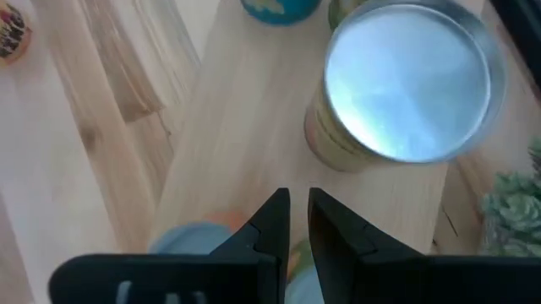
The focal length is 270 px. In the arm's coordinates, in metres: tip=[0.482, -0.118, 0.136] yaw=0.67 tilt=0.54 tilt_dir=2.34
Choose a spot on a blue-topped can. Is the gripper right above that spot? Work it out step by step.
Blue-topped can: at (276, 12)
Where the gripper would land: (296, 201)
Gap right in the picture ≈ -0.013 m
Gap up in the picture ≈ 0.134 m
Picture right, in the arm's axes = (cos(yaw), sin(yaw)) = (cos(0.67), sin(0.67)) = (0.784, 0.621)
Picture up, in the arm's axes = (-sin(yaw), cos(yaw)) = (-0.621, 0.784)
Move = gap right · picture right + gap up · picture up = -0.013 · (0.784, 0.621) + 0.134 · (-0.621, 0.784) = (-0.093, 0.097) m
New position = tip + move = (0.482, -0.118) + (-0.093, 0.097) = (0.389, -0.021) m
Distance to move = √((-0.093)² + 0.097²) = 0.134 m
Lined up (within 0.02 m)? 0.134 ≥ 0.02, so no
